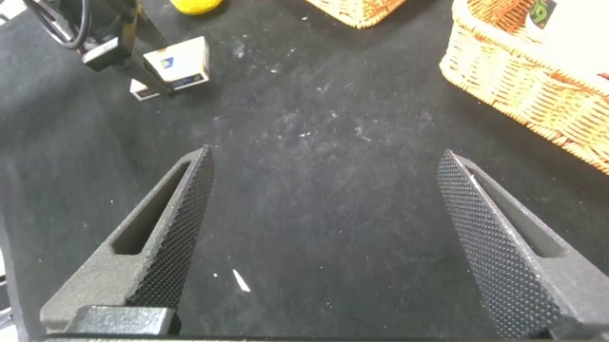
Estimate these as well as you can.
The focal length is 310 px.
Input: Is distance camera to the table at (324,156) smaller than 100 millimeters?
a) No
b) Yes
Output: a)
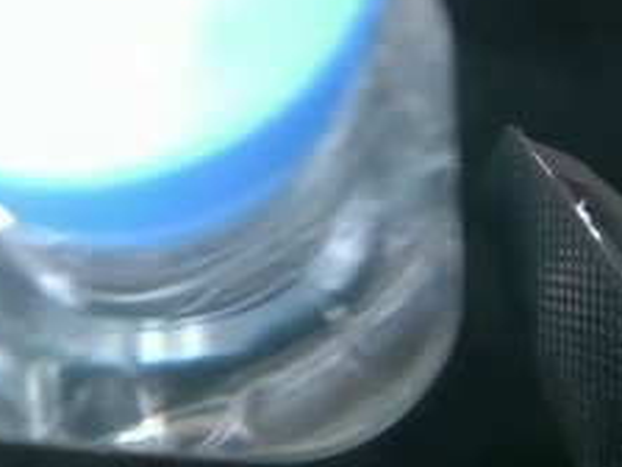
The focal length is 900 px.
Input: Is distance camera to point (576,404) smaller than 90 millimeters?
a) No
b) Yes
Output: a)
